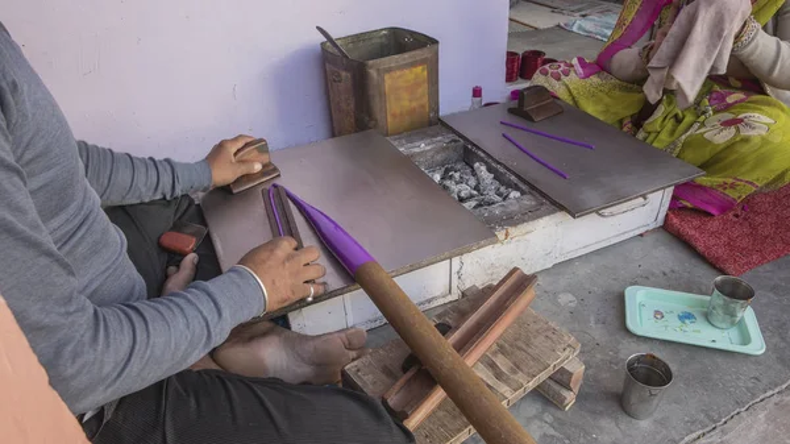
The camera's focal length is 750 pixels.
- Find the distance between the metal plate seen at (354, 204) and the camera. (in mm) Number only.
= 1401
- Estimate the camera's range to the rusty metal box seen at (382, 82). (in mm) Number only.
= 1588
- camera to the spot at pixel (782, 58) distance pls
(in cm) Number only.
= 152.5
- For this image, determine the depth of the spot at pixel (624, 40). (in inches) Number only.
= 71.0
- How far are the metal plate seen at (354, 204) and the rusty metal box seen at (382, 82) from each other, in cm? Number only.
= 32.6
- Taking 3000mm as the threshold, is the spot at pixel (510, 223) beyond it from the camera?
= Nope
